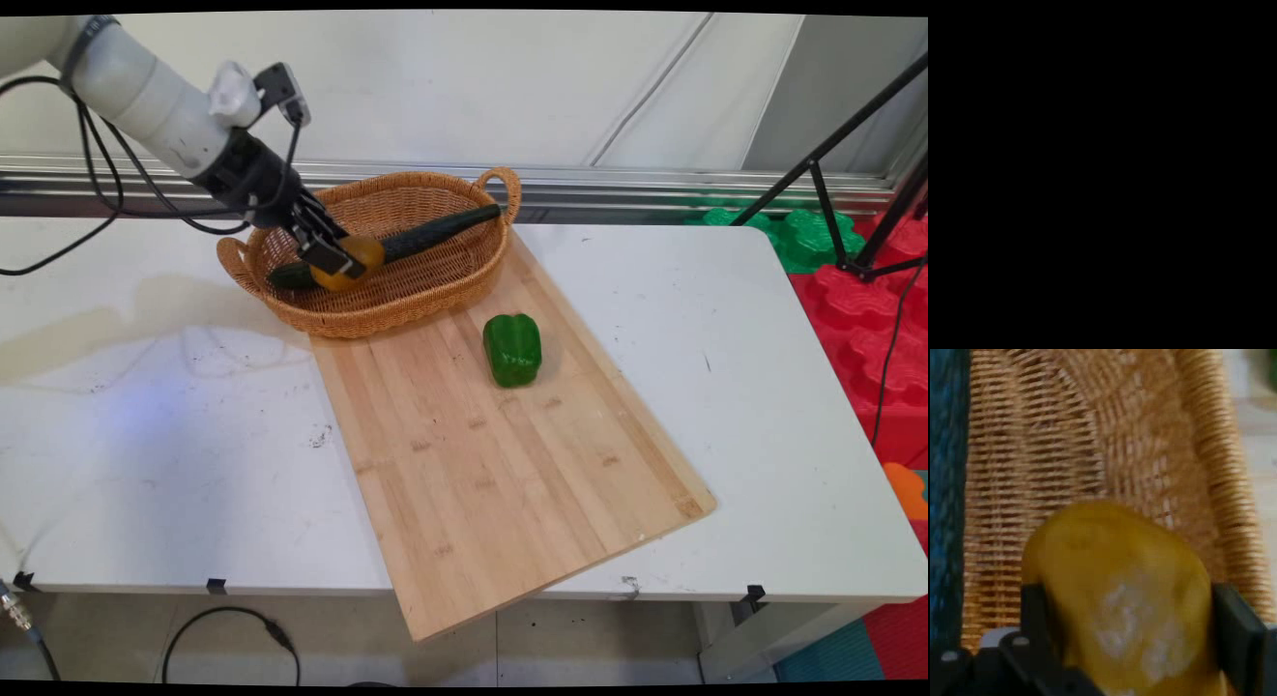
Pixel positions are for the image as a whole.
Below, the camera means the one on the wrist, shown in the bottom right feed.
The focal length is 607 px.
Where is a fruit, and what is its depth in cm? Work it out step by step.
Location: (1129, 600)
Endpoints: (1059, 621), (1211, 596)
Size in the image = sqrt((1211 - 1059)^2 + (621 - 596)^2) = 154 px
True size: about 4.3 cm
Depth = focal length * true size / size in the image = 607 * 4.3 / 154 = 16.9 cm
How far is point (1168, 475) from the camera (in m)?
0.308
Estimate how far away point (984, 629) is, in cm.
30.8
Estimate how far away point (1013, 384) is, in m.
0.353
